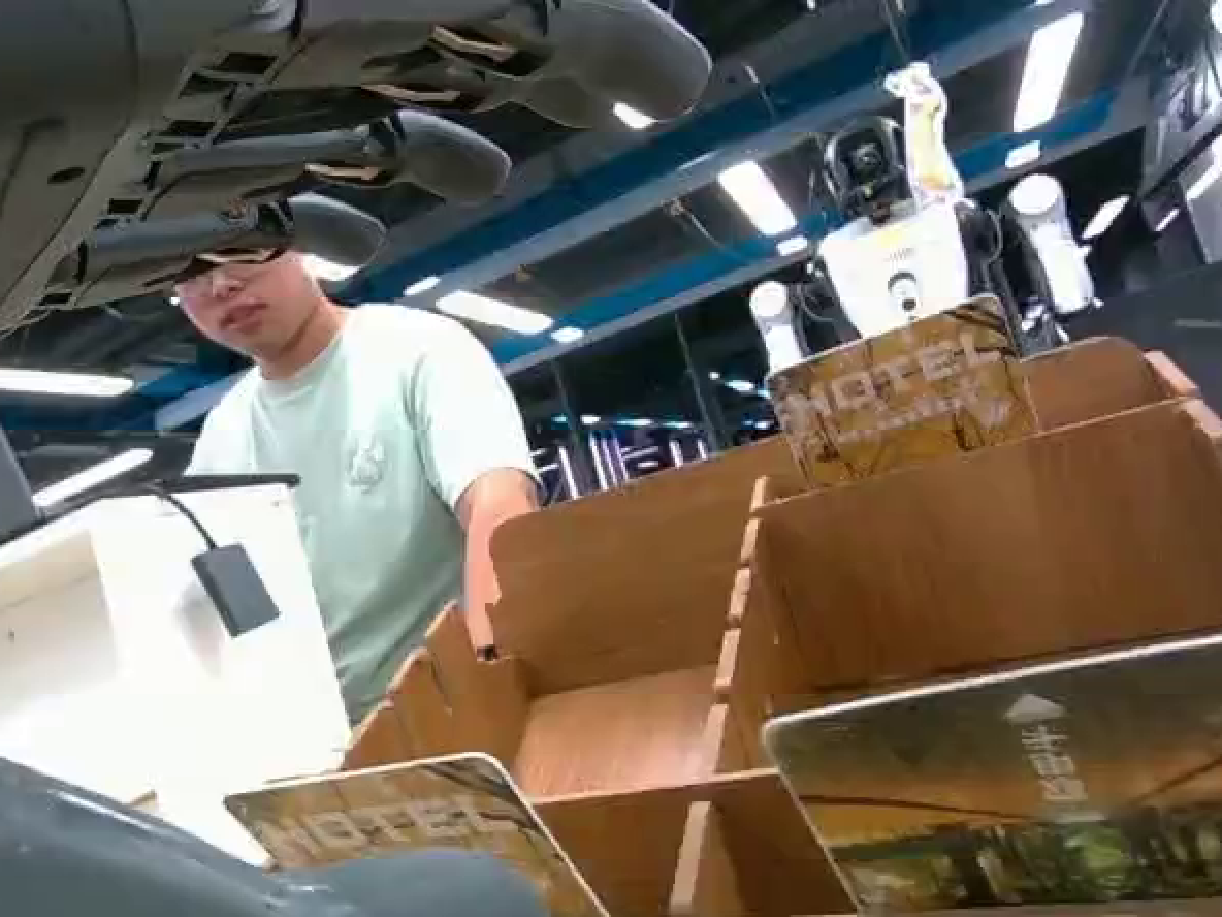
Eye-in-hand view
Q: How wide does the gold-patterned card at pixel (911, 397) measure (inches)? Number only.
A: 1.3
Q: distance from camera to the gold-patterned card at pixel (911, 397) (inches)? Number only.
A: 8.6
